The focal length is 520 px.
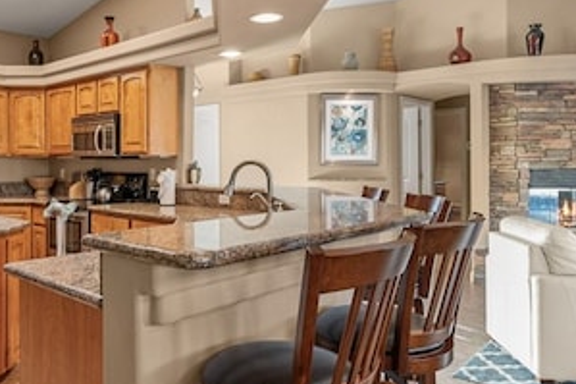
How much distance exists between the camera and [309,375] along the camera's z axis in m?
1.17

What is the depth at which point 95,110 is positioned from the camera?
5108 mm

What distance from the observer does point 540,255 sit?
11.4 feet

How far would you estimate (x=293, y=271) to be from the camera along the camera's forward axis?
177 cm

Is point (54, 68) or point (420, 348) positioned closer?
point (420, 348)

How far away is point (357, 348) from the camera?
1293 millimetres

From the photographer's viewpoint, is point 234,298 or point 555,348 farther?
point 555,348

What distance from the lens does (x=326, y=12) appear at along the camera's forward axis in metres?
7.26

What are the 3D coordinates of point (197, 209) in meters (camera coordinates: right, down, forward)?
(-0.79, 0.14, 4.30)

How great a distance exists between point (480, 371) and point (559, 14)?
453cm

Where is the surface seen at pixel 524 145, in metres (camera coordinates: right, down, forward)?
(2.53, -0.52, 6.20)

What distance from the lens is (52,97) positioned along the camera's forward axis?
564cm

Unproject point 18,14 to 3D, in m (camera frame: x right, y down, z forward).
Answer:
(-3.13, -2.05, 5.51)

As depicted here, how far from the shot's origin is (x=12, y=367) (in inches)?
121

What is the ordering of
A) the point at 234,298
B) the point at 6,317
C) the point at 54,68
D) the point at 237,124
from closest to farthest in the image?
the point at 234,298 < the point at 6,317 < the point at 54,68 < the point at 237,124

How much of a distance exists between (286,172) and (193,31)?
3441 millimetres

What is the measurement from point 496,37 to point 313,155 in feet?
8.03

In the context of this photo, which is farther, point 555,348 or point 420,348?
point 555,348

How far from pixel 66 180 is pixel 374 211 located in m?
5.01

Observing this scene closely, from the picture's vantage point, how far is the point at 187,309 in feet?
4.42

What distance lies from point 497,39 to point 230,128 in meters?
3.54

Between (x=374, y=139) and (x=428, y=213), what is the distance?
4.26 m

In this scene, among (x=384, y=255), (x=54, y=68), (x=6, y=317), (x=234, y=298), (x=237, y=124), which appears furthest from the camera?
(x=237, y=124)
